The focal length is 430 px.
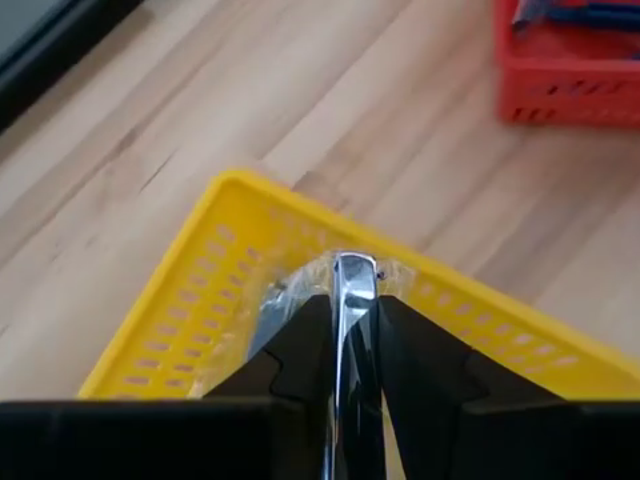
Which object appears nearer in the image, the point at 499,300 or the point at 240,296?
the point at 499,300

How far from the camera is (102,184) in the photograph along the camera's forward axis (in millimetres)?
227

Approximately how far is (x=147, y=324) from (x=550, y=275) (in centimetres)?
16.4

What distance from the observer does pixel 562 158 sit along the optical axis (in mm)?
199

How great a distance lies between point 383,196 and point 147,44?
166mm

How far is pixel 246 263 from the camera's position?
0.184 m

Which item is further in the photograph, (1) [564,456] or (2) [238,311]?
(2) [238,311]

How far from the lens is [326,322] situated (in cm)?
8.9

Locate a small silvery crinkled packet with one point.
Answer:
[310,282]

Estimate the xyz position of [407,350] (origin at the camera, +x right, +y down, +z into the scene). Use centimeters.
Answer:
(1.6, 2.0, 7.7)

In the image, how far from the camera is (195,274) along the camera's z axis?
0.161 metres

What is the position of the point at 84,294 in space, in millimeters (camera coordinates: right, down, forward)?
(-116, 27, 211)

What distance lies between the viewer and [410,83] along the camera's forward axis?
22.0 centimetres

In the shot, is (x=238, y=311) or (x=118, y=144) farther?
(x=118, y=144)

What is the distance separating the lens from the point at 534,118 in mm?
197

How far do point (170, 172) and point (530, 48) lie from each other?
0.624 ft

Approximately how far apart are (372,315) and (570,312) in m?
0.123

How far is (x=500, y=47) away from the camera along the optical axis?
155 millimetres
